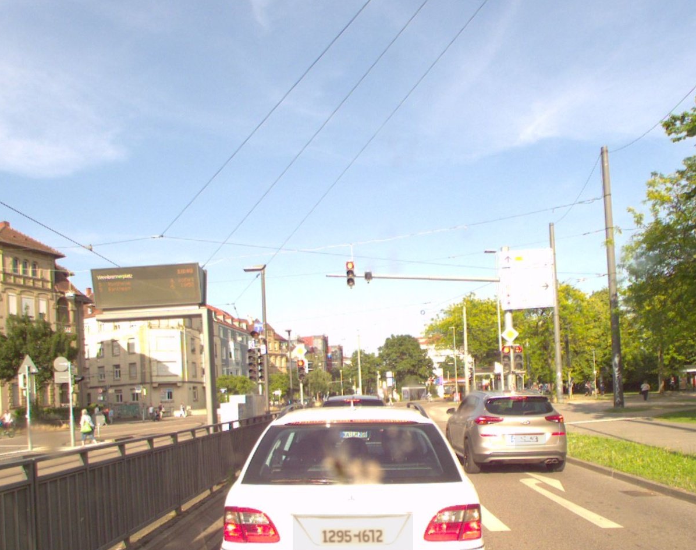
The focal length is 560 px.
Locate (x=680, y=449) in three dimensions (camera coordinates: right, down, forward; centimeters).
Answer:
(693, 355, 1122)

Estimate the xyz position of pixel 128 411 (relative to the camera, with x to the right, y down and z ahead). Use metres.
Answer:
(-29.74, 18.16, 74.23)

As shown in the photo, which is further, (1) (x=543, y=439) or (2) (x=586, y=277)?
(2) (x=586, y=277)

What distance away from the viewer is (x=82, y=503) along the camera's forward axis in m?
4.07

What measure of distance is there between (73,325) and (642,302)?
49.5 metres

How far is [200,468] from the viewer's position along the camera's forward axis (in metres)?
7.10

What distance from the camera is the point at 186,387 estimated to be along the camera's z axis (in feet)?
248

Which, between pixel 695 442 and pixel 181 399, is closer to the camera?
pixel 695 442

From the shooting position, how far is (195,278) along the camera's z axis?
28.9 feet

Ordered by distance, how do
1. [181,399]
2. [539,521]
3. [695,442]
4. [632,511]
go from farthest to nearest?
1. [181,399]
2. [695,442]
3. [632,511]
4. [539,521]

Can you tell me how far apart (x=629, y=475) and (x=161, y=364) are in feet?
236

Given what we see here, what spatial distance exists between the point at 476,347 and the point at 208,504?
6332 cm

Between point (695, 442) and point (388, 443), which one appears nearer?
point (388, 443)

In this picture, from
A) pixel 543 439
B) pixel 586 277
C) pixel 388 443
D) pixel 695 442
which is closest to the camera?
pixel 388 443

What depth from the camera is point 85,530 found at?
160 inches

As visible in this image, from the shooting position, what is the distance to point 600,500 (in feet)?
24.9

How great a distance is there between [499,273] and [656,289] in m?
8.53

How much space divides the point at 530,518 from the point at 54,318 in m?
54.8

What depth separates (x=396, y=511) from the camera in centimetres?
320

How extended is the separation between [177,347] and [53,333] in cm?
3265

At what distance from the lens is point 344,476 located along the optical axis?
322 centimetres

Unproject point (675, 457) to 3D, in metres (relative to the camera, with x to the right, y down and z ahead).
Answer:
(6.18, 3.36, 10.12)

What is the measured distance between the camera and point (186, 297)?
28.8 ft
